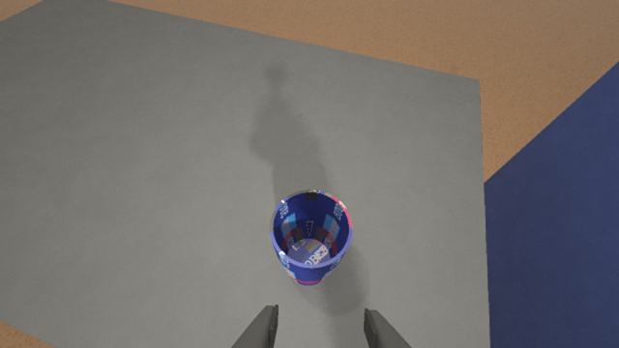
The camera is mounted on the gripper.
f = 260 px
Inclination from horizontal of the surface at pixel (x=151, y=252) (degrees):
0
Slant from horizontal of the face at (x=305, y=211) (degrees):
87
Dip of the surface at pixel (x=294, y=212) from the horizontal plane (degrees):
88
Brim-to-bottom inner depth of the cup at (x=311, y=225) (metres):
0.139
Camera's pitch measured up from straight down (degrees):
34
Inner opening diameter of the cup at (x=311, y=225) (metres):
0.087
